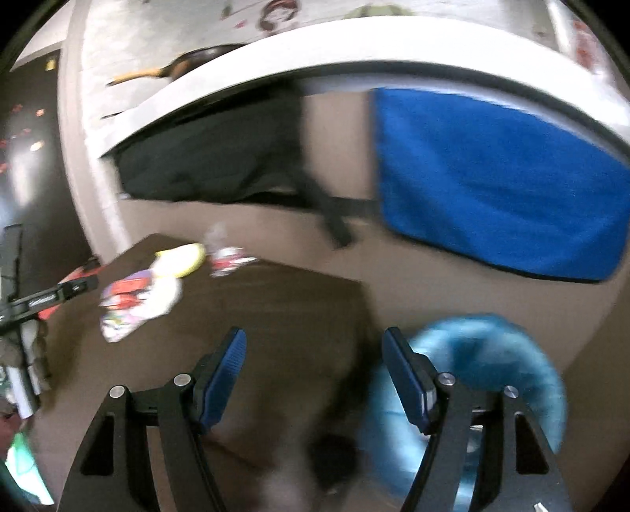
<question>Between the blue-bagged bin at (492,355) and the blue towel at (496,189), which is nearer the lens?</question>
<answer>the blue towel</answer>
<question>Between point (503,207) and point (210,137), which is nearer the lens?</question>
<answer>point (503,207)</answer>
<question>Between point (436,138) and point (349,320), which is nearer the lens?</question>
<answer>point (436,138)</answer>
<question>Between point (269,364) and point (306,241), which is nearer the lens?</question>
<answer>point (269,364)</answer>
<question>Distance of point (440,160) from camera < 13 centimeters?</question>
<answer>no</answer>
